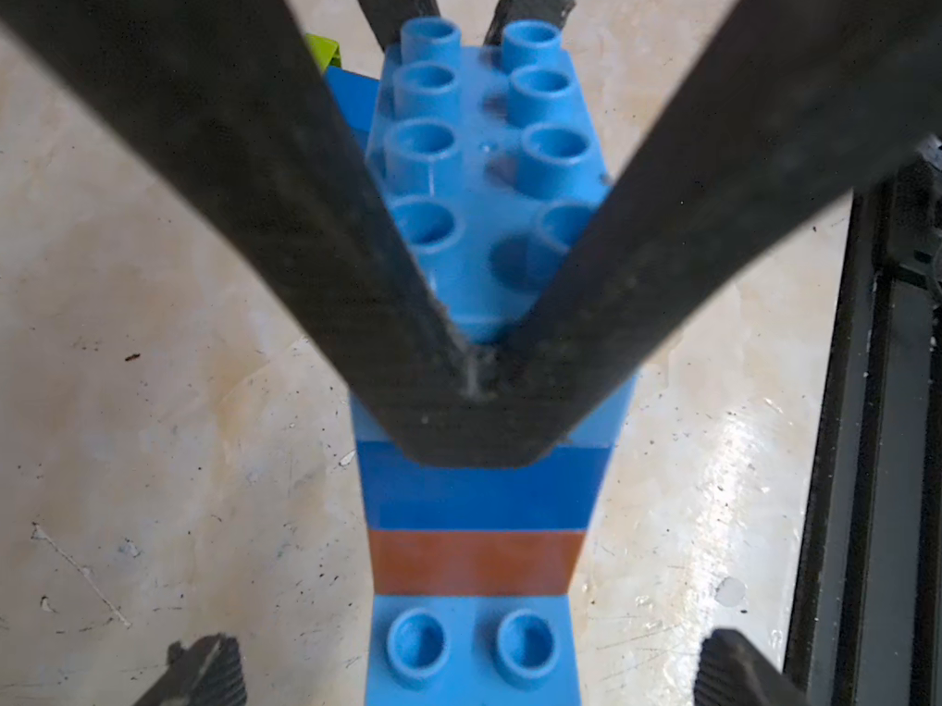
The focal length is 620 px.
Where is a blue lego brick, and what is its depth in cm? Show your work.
Position in the image: (469, 659)
Opposite edges: (367, 674), (576, 674)
Apparent span = 576 - 367 = 209 px
Real span ≈ 3.0 cm
Depth = focal length * real span / apparent span = 620 * 3.0 / 209 = 8.9 cm
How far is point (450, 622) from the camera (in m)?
0.091
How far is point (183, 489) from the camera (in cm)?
25.8
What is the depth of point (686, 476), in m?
0.274
